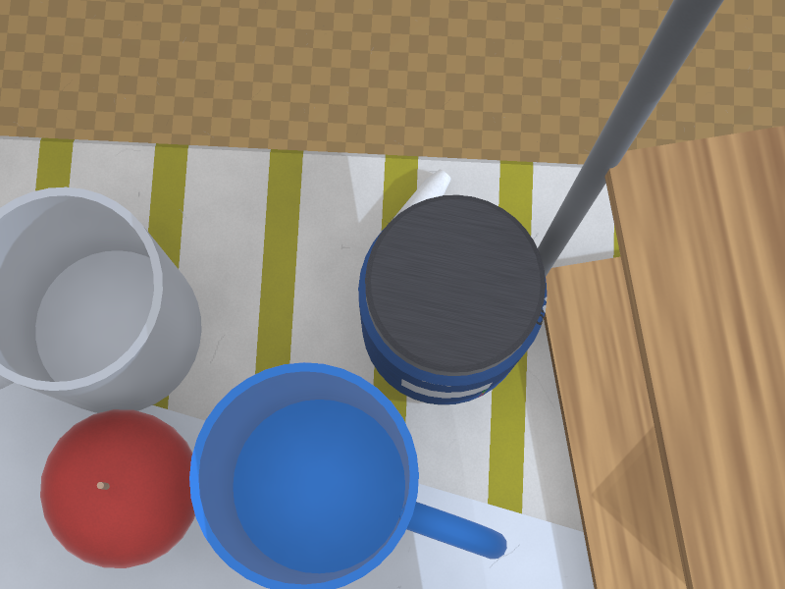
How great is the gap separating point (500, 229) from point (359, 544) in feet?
0.501

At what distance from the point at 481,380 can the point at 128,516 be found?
13.9cm

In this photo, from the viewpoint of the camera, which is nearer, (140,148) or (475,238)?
(475,238)

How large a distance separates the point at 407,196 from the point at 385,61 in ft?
3.336

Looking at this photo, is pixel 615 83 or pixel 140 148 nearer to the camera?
pixel 140 148

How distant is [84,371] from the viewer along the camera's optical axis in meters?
0.544

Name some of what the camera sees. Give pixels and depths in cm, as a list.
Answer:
- mug [314, 481]: 53.7 cm

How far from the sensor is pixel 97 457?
48.8cm

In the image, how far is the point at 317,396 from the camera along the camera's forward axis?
52.9 cm

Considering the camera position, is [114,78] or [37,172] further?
[114,78]

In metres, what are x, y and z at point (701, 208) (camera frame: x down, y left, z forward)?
(-0.024, -0.087, 0.374)

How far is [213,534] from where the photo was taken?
0.435 meters

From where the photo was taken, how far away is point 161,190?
1.846ft

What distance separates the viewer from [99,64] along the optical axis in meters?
1.550

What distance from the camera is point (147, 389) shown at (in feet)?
1.673

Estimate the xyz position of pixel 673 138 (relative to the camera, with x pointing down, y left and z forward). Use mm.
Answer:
(-180, -325, 1539)

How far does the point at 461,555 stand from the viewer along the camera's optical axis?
53.6 cm

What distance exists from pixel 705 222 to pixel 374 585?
0.232 metres
